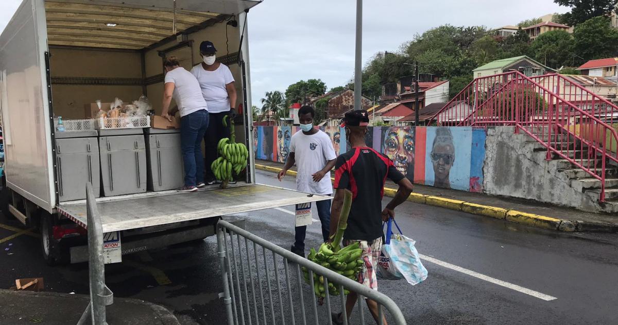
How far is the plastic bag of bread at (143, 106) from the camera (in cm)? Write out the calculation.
Edges: (141, 95), (145, 115)
Real span ≈ 26.2 cm
Span in the image = sqrt((145 - 141)^2 + (115 - 95)^2) = 20 px
Focal length ≈ 450 px
Depth = focal length * real span / span in the image = 450 * 26.2 / 20 = 589.5 cm
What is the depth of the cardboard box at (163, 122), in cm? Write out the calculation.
Edges: (150, 121), (178, 123)
Real span ≈ 34.6 cm
Span in the image = sqrt((178 - 150)^2 + (123 - 121)^2) = 28 px
Depth = focal length * real span / span in the image = 450 * 34.6 / 28 = 556.1 cm
